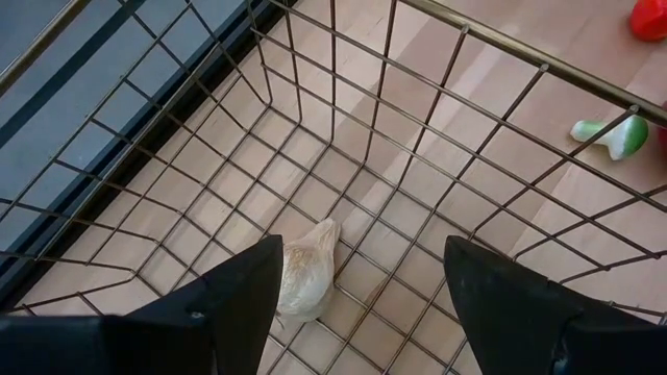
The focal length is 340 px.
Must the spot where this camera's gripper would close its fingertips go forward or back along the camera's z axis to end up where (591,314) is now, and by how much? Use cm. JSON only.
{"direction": "back", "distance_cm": 4.9}

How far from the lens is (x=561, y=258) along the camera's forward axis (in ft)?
0.686

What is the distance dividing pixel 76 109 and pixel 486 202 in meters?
0.325

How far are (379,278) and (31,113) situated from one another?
0.313 m

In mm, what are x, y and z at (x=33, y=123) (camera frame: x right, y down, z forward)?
(-250, -56, 276)

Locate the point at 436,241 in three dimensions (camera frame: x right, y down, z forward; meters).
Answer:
(0.065, 0.033, 0.220)

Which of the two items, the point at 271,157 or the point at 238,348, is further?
the point at 271,157

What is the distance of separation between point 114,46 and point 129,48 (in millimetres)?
15

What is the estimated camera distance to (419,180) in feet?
0.761

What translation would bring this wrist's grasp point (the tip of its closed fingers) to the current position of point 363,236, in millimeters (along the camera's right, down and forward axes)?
(8, 11, 115)

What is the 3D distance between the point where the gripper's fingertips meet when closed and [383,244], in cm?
11.7

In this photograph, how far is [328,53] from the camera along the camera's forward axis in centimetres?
26.3

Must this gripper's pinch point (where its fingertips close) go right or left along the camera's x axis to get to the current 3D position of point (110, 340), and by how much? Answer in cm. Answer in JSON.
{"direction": "left", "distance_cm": 3.4}

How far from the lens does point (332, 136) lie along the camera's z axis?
24.1cm

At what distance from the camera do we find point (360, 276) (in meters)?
0.220

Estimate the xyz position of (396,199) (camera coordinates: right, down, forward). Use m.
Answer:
(0.041, 0.006, 0.231)

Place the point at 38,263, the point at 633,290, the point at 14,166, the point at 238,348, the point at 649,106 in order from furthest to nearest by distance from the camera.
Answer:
the point at 14,166
the point at 38,263
the point at 633,290
the point at 649,106
the point at 238,348

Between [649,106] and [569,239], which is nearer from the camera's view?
[649,106]

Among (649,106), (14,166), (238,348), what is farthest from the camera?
(14,166)

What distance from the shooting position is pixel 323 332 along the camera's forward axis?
214mm

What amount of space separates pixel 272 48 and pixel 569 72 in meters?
0.220

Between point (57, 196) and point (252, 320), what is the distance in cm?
25.1

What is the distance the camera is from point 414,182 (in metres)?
0.232

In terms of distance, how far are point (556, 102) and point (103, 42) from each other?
1.192 feet

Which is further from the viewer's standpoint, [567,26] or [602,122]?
[567,26]

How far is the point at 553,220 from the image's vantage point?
21.5cm

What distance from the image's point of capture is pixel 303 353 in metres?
0.213
